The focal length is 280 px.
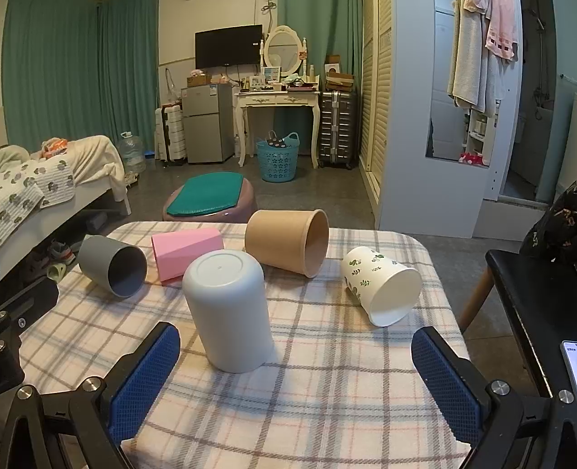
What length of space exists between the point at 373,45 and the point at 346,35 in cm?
71.5

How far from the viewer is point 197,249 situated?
13.87 inches

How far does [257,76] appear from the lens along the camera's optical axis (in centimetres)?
246.9

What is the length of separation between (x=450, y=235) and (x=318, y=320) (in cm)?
143.6

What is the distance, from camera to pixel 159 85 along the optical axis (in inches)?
105.86

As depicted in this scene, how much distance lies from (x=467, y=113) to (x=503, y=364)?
1.147 m

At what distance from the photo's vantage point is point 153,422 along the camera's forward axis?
7.20 inches

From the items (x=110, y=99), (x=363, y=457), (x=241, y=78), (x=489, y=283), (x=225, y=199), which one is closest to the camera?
(x=363, y=457)

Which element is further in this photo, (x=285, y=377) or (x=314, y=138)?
(x=314, y=138)

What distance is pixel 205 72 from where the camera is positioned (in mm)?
2515

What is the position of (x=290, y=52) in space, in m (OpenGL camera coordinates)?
(0.011, 1.765, -2.284)

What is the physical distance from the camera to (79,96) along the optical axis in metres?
2.363

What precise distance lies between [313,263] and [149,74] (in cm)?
346.0

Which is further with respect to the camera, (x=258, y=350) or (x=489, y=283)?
(x=489, y=283)

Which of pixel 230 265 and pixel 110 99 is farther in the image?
pixel 110 99

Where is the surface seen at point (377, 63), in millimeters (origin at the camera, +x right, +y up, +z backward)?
(606, 1190, -1603)

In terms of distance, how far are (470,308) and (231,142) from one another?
2708 mm

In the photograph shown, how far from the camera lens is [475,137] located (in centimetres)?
113.6

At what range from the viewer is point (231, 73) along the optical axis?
99.03 inches

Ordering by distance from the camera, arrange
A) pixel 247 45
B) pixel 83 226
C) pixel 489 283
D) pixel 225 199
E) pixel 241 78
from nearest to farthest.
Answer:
pixel 489 283 < pixel 225 199 < pixel 83 226 < pixel 247 45 < pixel 241 78

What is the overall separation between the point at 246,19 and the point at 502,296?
9.984 ft

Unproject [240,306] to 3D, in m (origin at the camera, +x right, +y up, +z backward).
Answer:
(-0.036, -0.054, -0.204)

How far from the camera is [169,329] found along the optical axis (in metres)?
0.096
